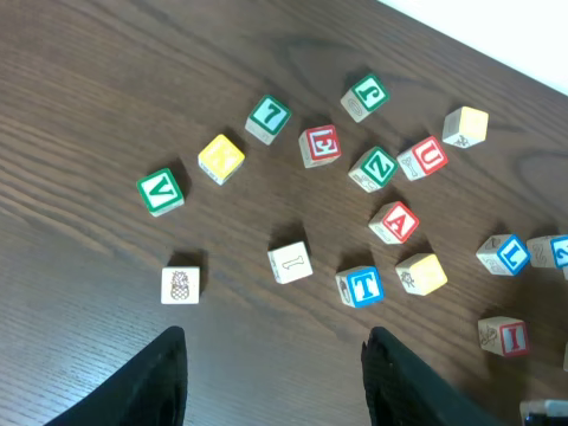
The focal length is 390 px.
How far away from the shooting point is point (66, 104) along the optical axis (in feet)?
1.121

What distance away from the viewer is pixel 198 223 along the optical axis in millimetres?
354

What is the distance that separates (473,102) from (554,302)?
9.25 inches

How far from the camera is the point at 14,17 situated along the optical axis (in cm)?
34.1

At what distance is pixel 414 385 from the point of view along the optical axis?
0.217 ft

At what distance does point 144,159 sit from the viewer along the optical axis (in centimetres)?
35.0

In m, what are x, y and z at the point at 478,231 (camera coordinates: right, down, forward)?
(0.206, 0.020, 0.413)

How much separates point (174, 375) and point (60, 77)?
0.354 meters

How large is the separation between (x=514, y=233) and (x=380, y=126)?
0.188 m

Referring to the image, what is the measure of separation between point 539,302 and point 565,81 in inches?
9.91

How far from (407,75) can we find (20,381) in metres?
0.467

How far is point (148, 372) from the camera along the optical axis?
0.068 meters

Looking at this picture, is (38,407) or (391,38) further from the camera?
(391,38)

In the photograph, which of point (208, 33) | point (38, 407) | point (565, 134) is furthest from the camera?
point (565, 134)

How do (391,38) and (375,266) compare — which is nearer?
(375,266)

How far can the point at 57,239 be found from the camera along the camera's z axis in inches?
12.87

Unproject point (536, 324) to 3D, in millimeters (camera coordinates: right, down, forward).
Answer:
(270, 120, 415)

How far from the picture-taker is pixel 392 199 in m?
0.397

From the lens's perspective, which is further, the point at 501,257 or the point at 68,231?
the point at 501,257

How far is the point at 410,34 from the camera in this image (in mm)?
423

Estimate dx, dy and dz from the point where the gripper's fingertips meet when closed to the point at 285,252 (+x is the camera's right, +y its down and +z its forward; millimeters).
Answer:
(5, 1, 241)

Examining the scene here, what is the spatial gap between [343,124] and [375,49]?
95mm

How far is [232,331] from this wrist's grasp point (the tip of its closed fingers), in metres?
0.268

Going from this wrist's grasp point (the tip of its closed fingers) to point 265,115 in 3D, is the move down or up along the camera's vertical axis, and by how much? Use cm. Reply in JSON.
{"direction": "up", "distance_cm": 12.2}

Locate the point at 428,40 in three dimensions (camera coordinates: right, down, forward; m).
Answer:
(0.160, -0.190, 0.427)

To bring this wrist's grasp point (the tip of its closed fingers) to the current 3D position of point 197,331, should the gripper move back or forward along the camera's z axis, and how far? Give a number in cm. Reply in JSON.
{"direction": "forward", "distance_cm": 24.7}

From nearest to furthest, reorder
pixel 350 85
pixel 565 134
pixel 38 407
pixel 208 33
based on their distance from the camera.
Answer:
1. pixel 38 407
2. pixel 208 33
3. pixel 350 85
4. pixel 565 134
